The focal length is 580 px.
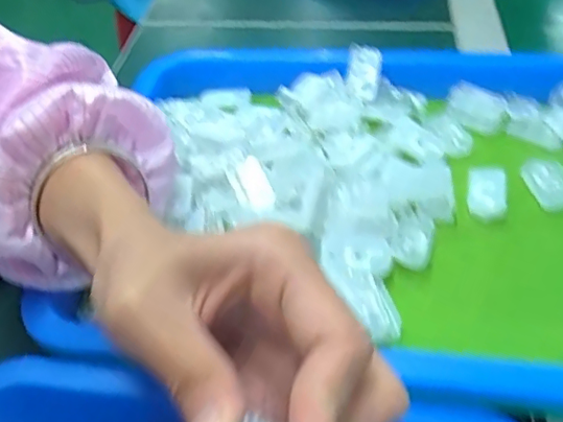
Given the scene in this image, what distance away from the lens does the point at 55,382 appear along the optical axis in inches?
10.45

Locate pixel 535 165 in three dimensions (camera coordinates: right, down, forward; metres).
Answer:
(0.155, -0.028, 0.362)

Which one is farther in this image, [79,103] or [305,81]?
[305,81]

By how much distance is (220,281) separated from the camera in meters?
0.18

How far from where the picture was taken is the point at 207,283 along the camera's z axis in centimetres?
17.7

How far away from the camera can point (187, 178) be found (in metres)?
0.36

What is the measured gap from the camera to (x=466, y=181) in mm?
361

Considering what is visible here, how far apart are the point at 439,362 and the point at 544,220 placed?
0.458 ft

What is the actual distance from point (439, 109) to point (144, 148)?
21.4 cm

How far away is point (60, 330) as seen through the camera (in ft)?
0.91

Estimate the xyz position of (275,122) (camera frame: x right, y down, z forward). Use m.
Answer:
(-0.004, -0.059, 0.393)

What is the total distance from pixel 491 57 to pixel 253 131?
17.5 centimetres

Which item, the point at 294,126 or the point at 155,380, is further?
the point at 294,126

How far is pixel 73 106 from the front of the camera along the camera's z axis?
0.28m

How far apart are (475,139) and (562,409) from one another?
19.8cm

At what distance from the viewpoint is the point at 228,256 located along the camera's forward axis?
174mm

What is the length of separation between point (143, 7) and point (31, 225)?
1081 mm

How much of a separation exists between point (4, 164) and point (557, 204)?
30.1cm

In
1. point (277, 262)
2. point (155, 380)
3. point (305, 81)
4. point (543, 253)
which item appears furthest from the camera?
point (305, 81)

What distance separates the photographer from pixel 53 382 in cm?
26.5

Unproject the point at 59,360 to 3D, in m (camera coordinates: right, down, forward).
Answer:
(-0.104, 0.070, 0.270)

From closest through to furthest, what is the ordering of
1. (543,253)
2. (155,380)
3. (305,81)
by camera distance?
(155,380) → (543,253) → (305,81)
